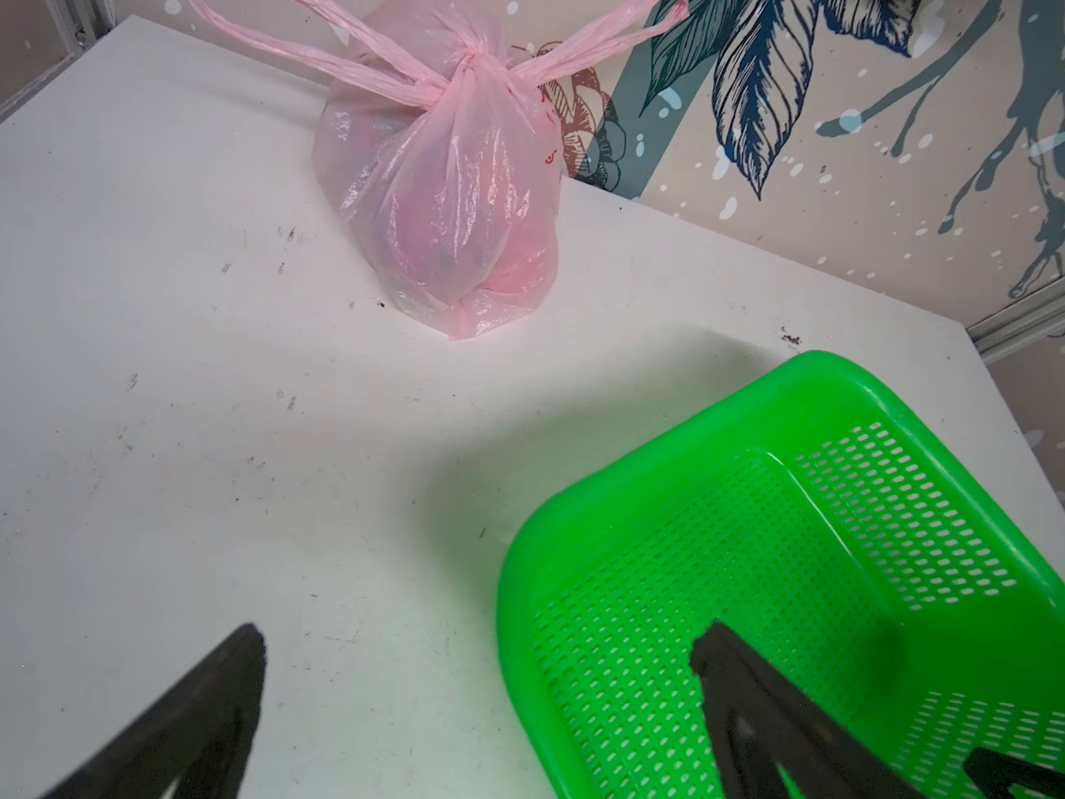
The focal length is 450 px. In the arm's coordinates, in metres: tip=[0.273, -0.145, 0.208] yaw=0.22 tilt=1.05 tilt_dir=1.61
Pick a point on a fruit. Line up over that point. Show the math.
Fruit: at (429, 249)
Going straight down, the gripper lands at: (374, 671)
Gap right in the image ≈ 0.001 m
Gap up in the image ≈ 0.244 m
Image right, in the arm's axes = (cos(yaw), sin(yaw)) = (cos(0.22), sin(0.22)) = (0.976, 0.218)
Image up, in the arm's axes = (-sin(yaw), cos(yaw)) = (-0.218, 0.976)
Move = gap right * image right + gap up * image up = 0.001 * (0.976, 0.218) + 0.244 * (-0.218, 0.976) = (-0.052, 0.238) m
Target = tip + move = (0.273, -0.145) + (-0.052, 0.238) = (0.221, 0.093) m
Distance to move = sqrt((-0.052)^2 + 0.238^2) = 0.244 m
Lined up to begin with (within 0.02 m)? 0.244 >= 0.02, so no
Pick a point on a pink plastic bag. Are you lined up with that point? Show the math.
Pink plastic bag: at (452, 200)
Going straight down, the gripper lands at: (374, 671)
Gap right in the image ≈ 0.011 m
Gap up in the image ≈ 0.263 m
Image right, in the arm's axes = (cos(yaw), sin(yaw)) = (cos(0.22), sin(0.22)) = (0.976, 0.218)
Image up, in the arm's axes = (-sin(yaw), cos(yaw)) = (-0.218, 0.976)
Move = gap right * image right + gap up * image up = 0.011 * (0.976, 0.218) + 0.263 * (-0.218, 0.976) = (-0.047, 0.259) m
Target = tip + move = (0.273, -0.145) + (-0.047, 0.259) = (0.226, 0.114) m
Distance to move = sqrt((-0.047)^2 + 0.259^2) = 0.263 m
Lined up (within 0.02 m)? 0.263 >= 0.02, so no
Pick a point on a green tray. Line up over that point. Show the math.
Green tray: at (532, 554)
Going straight down, the gripper lands at: (374, 671)
Gap right in the image ≈ 0.060 m
Gap up in the image ≈ 0.043 m
Image right, in the arm's axes = (cos(yaw), sin(yaw)) = (cos(0.22), sin(0.22)) = (0.976, 0.218)
Image up, in the arm's axes = (-sin(yaw), cos(yaw)) = (-0.218, 0.976)
Move = gap right * image right + gap up * image up = 0.060 * (0.976, 0.218) + 0.043 * (-0.218, 0.976) = (0.049, 0.055) m
Target = tip + move = (0.273, -0.145) + (0.049, 0.055) = (0.322, -0.090) m
Distance to move = sqrt(0.049^2 + 0.055^2) = 0.074 m
Lined up to begin with (within 0.02 m)? 0.074 >= 0.02, so no
